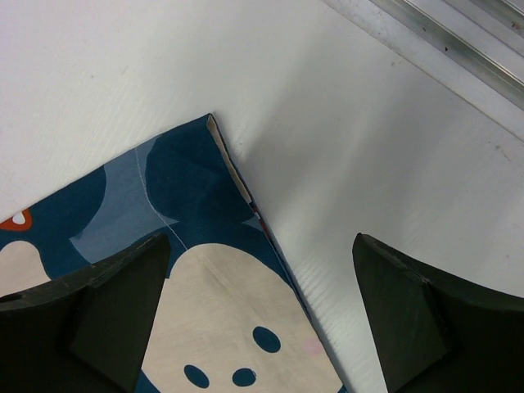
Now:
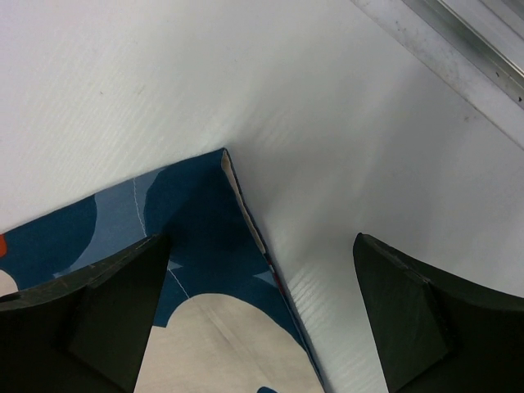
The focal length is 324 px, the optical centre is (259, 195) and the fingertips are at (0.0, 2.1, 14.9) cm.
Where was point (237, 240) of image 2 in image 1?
[224, 193]
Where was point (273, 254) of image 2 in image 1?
[257, 202]
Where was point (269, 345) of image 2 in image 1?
[260, 287]
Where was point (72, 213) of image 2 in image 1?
[85, 183]
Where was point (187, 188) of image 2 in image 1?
[179, 150]
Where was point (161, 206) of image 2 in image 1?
[159, 167]
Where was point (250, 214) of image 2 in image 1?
[235, 167]
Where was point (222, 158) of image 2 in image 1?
[208, 121]
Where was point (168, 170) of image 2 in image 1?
[163, 136]
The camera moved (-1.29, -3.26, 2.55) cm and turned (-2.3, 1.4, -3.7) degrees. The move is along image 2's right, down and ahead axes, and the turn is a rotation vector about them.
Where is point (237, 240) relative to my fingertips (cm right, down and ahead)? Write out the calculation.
In image 1: (224, 193)
Lens distortion: small
Corrected for the turn = (224, 193) rotated by (2.3, -1.4, 3.7) degrees = (217, 177)
Parallax in y = 177 - 240 = -63 px
Pixels from centre = 177 - 195 = -18 px
Depth = (focal length * move down - pixels from centre * move ahead) / parallax = (324 * (-3.26) - (-18) * 2.55) / (-63) = (-1056.24 - (-45.9)) / (-63) = -1010.34 / (-63) = 16.0 cm
Right of the camera = (x - centre x) * depth / focal length = (237 - 259) * 16.0 / 324 = -1.1 cm
Down from the camera = (y - centre y) * depth / focal length = (240 - 195) * 16.0 / 324 = 2.2 cm
Offset = (right, down, depth) - fingertips = (-1.1, 2.2, 16.0) - (0.0, 2.1, 14.9) = (-1.1, 0.1, 1.1) cm
Would the fingertips close on that exact spot? maybe
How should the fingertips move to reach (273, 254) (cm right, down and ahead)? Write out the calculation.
In image 1: (257, 202)
Lens distortion: small
Corrected for the turn = (257, 202) rotated by (2.3, -1.4, 3.7) degrees = (249, 189)
Parallax in y = 189 - 254 = -65 px
Pixels from centre = 189 - 195 = -6 px
Depth = (focal length * move down - pixels from centre * move ahead) / parallax = (324 * (-3.26) - (-6) * 2.55) / (-65) = (-1056.24 - (-15.3)) / (-65) = -1040.94 / (-65) = 16.0 cm
Right of the camera = (x - centre x) * depth / focal length = (273 - 259) * 16.0 / 324 = 0.7 cm
Down from the camera = (y - centre y) * depth / focal length = (254 - 195) * 16.0 / 324 = 2.9 cm
Offset = (right, down, depth) - fingertips = (0.7, 2.9, 16.0) - (0.0, 2.1, 14.9) = (0.7, 0.8, 1.1) cm
Would the fingertips close on that exact spot? maybe
